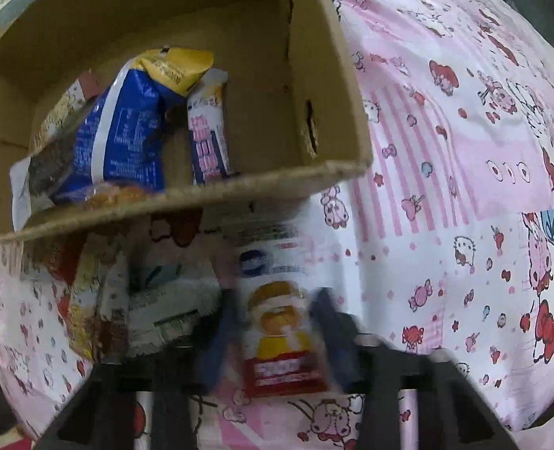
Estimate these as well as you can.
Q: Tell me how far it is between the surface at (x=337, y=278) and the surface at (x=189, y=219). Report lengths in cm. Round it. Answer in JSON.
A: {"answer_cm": 9}
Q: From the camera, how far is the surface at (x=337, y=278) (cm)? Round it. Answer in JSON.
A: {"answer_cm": 12}
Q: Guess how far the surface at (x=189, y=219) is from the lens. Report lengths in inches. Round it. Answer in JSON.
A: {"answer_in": 6}
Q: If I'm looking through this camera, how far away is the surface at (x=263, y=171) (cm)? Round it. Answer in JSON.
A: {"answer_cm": 14}
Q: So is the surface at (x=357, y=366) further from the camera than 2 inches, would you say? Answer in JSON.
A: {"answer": true}
